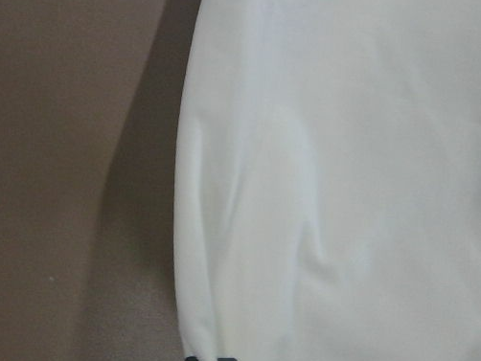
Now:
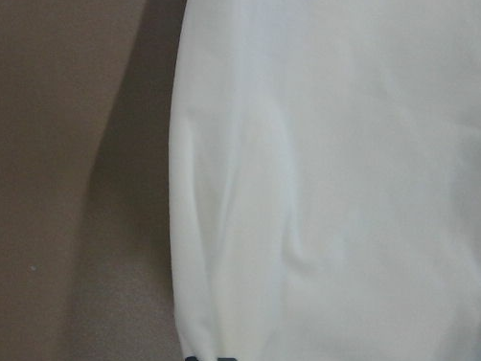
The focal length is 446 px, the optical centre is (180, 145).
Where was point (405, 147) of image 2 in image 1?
[429, 151]
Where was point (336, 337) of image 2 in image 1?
[358, 348]
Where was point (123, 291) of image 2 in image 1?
[138, 302]
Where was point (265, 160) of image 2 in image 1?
[284, 167]
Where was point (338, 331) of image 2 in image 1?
[360, 342]
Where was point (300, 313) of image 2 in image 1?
[320, 324]
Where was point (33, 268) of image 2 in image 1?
[46, 279]
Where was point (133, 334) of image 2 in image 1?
[149, 345]
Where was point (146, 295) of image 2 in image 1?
[161, 306]
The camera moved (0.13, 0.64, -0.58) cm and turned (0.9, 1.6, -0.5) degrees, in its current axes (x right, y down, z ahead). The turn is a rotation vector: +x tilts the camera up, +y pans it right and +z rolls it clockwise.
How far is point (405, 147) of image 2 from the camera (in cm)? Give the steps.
Match in image 1: (429, 151)
Lens distortion: small
Corrected for the turn = (429, 151) rotated by (-0.9, -1.6, 0.5) degrees = (413, 160)
Disparity in y = 160 - 147 = 13 px
Pixels from centre = 160 - 145 = 15 px
Depth = (focal length × move down - pixels from centre × move ahead) / disparity = (446 × 0.64 - 15 × (-0.58)) / 13 = (285.44 - (-8.7)) / 13 = 294.14 / 13 = 22.6 cm
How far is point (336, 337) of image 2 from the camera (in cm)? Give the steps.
Match in image 1: (358, 348)
Lens distortion: small
Corrected for the turn = (358, 348) rotated by (-0.9, -1.6, 0.5) degrees = (343, 356)
Disparity in y = 356 - 337 = 19 px
Pixels from centre = 356 - 145 = 211 px
Depth = (focal length × move down - pixels from centre × move ahead) / disparity = (446 × 0.64 - 211 × (-0.58)) / 19 = (285.44 - (-122.38)) / 19 = 407.82 / 19 = 21.5 cm
